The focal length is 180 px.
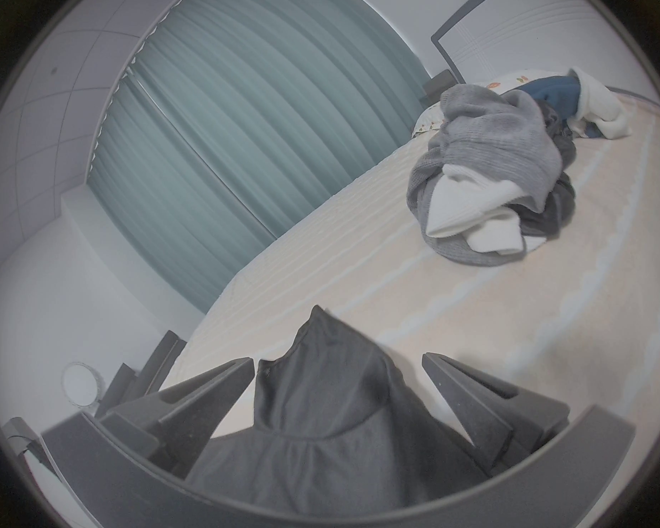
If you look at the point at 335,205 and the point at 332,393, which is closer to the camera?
the point at 332,393

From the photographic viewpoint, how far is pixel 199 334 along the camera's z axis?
76.9cm

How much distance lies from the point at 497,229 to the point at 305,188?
1.38 meters

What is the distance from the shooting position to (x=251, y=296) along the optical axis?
60.4 centimetres

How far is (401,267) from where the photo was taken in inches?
8.73

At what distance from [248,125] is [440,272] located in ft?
5.08

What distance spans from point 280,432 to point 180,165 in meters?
1.90

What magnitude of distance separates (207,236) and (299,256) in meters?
1.47

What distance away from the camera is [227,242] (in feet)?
5.16

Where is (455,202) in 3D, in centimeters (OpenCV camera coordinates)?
(11.0, -5.4, 13.9)

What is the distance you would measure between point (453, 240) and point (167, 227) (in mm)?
2233

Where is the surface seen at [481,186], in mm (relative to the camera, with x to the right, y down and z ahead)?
(123, -64, 117)

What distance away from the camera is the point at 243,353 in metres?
0.34

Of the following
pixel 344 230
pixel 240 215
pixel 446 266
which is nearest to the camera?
pixel 446 266

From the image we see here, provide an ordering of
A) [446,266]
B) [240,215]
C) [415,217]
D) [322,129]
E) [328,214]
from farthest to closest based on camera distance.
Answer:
1. [240,215]
2. [322,129]
3. [328,214]
4. [415,217]
5. [446,266]

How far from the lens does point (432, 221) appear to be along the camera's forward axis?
0.16 meters

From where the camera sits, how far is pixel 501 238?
116 millimetres

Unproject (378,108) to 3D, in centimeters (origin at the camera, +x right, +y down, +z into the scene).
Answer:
(34.3, -111.1, 105.7)

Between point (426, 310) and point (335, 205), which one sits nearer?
point (426, 310)

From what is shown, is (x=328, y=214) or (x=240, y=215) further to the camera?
(x=240, y=215)

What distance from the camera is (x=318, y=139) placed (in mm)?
1170

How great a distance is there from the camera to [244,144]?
3.821 ft

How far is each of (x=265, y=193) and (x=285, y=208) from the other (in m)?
0.19
